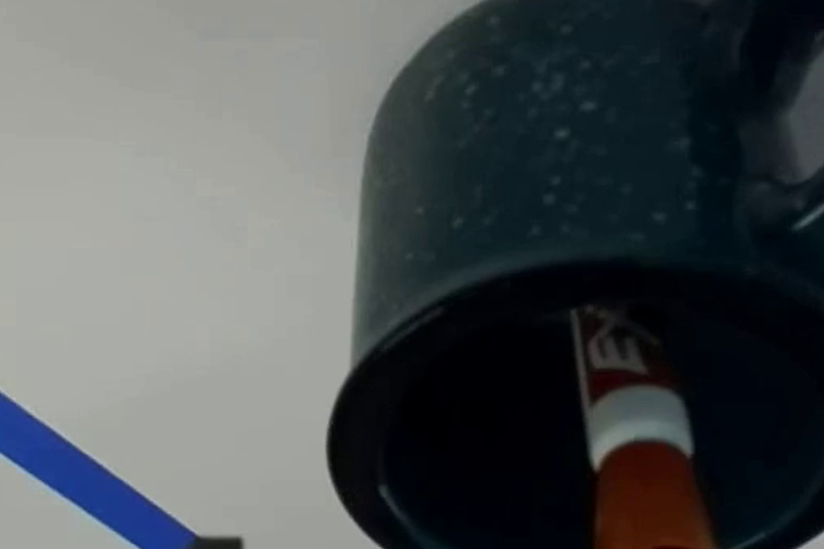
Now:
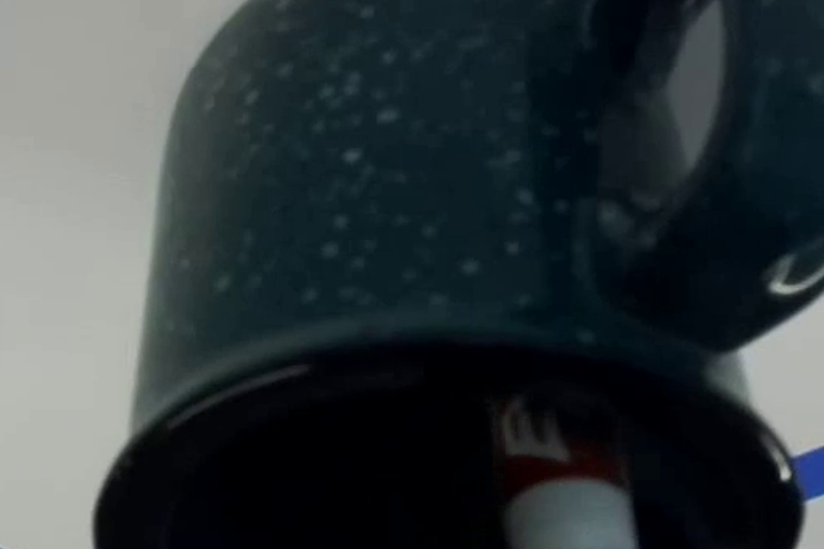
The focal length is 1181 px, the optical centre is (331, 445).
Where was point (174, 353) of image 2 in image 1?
[415, 274]
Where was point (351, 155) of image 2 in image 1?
[561, 133]
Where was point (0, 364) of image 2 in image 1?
[179, 315]
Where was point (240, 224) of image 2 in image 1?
[470, 179]
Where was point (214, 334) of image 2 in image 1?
[453, 257]
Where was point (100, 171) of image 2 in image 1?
[304, 150]
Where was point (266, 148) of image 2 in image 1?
[487, 126]
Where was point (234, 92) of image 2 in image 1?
[452, 85]
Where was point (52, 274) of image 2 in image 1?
[242, 237]
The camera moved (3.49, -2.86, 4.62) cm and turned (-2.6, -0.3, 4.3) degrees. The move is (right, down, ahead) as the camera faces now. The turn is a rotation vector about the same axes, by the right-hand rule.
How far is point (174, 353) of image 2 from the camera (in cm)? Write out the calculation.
In image 1: (415, 274)
Lens distortion: small
Without the rotation = (415, 274) rotated by (2.6, 0.3, -4.3) degrees = (407, 213)
Disparity in x = 407 - 174 = 233 px
Pixels from centre = 407 - 331 = 76 px
Depth = (focal length * move right - pixels from centre * move ahead) / disparity = (1181 * 3.49 - 76 * 4.62) / 233 = (4121.69 - 351.12) / 233 = 3770.57 / 233 = 16.2 cm
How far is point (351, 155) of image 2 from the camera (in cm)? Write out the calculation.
In image 1: (561, 133)
Lens distortion: small
Without the rotation = (561, 133) rotated by (2.6, 0.3, -4.3) degrees = (544, 58)
Disparity in x = 544 - 351 = 193 px
Pixels from centre = 544 - 331 = 213 px
Depth = (focal length * move right - pixels from centre * move ahead) / disparity = (1181 * 3.49 - 213 * 4.62) / 193 = (4121.69 - 984.06) / 193 = 3137.63 / 193 = 16.3 cm
